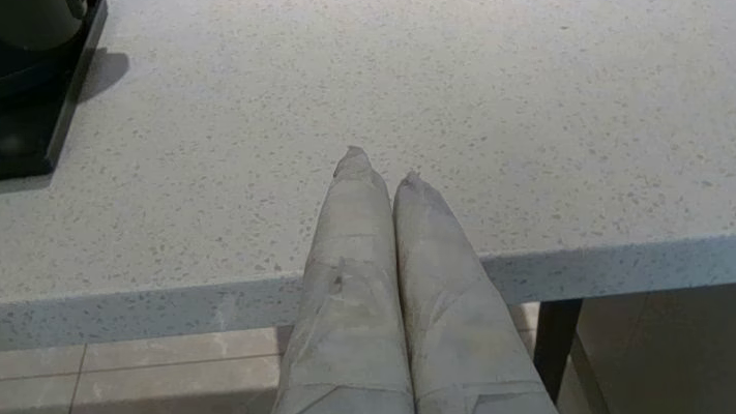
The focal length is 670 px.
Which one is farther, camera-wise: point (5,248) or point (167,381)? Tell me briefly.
Comparing how far point (5,248) and point (167,381) are from the camera, the farther is point (167,381).

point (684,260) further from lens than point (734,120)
Nope

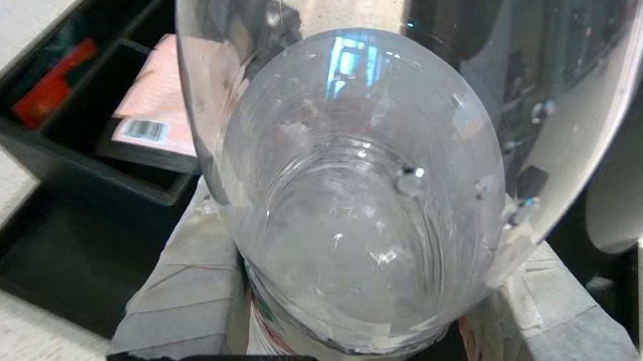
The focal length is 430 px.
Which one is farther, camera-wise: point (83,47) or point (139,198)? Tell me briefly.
Comparing how far point (83,47) and point (139,198) are from the camera, the farther is point (83,47).

